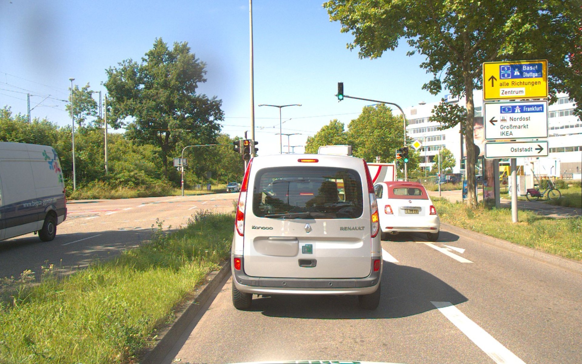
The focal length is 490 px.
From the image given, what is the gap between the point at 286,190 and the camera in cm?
710

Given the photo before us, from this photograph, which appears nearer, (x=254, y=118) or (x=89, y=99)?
(x=254, y=118)

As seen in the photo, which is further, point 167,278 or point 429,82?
point 429,82

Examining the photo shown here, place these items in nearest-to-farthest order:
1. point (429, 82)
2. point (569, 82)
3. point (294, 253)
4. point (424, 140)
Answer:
point (294, 253) < point (569, 82) < point (429, 82) < point (424, 140)

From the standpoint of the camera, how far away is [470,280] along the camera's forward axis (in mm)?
7599

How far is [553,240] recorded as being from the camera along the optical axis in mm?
10732

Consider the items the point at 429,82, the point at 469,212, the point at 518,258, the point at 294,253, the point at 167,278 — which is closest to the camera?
the point at 294,253

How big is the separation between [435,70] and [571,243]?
11067mm

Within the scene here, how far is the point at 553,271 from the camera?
8470mm

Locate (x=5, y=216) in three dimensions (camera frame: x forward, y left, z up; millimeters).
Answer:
(11643, 6912, -849)

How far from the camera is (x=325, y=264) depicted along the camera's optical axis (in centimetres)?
529

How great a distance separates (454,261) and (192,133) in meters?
63.6

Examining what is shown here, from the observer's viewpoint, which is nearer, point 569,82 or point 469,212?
point 569,82

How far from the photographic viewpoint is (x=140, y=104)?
2813 inches

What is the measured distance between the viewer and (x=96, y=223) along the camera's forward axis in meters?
20.1

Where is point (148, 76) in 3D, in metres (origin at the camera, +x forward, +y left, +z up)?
(70.80, 21.34, 14.14)

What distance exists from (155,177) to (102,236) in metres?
49.6

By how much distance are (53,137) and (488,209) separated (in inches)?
1708

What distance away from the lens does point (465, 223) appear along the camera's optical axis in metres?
15.5

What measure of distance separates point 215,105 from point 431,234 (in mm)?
65007

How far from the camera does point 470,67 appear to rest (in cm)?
1911

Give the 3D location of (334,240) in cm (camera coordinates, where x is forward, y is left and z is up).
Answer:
(535, -42, -64)

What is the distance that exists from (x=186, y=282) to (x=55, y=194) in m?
10.1
